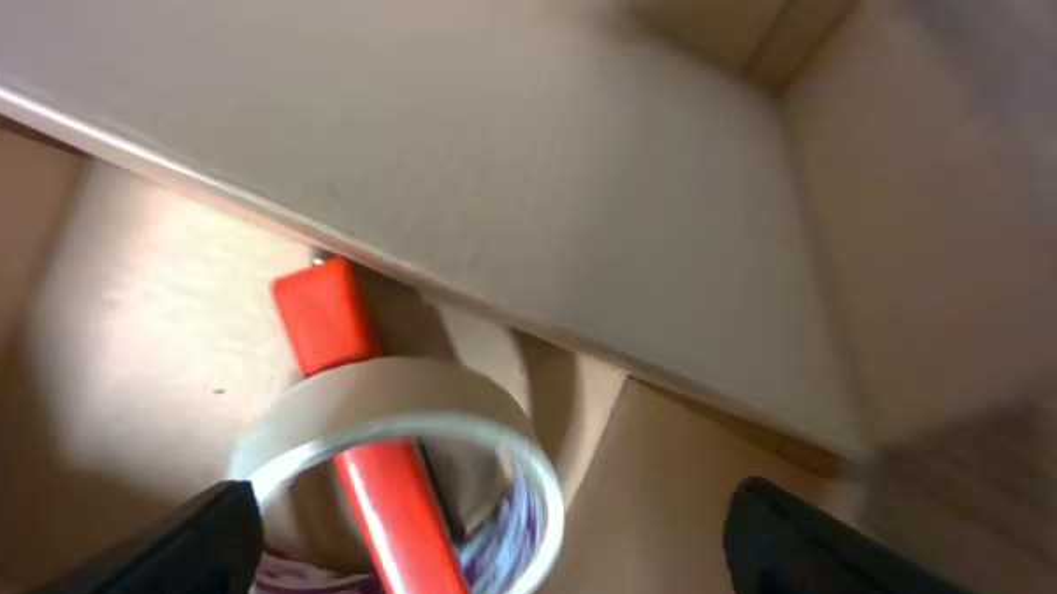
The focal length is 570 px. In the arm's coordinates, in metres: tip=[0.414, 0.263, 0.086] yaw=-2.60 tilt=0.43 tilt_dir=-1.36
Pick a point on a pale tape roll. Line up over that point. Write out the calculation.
Pale tape roll: at (383, 398)
Where the gripper would land: (463, 455)
Error right in the image: about -0.020 m
Error up in the image: about 0.014 m
Image right, in the arm's axes = (cos(yaw), sin(yaw)) = (cos(-2.60), sin(-2.60)) = (-0.857, -0.516)
Image up, in the arm's axes = (-sin(yaw), cos(yaw)) = (0.516, -0.857)
Move = error right * image right + error up * image up = -0.020 * (-0.857, -0.516) + 0.014 * (0.516, -0.857) = (0.024, -0.002) m
New position = tip + move = (0.414, 0.263) + (0.024, -0.002) = (0.438, 0.261) m
Length of the move = sqrt(0.024^2 + (-0.002)^2) = 0.024 m
Already lined up (within 0.02 m)? 0.024 >= 0.02, so no
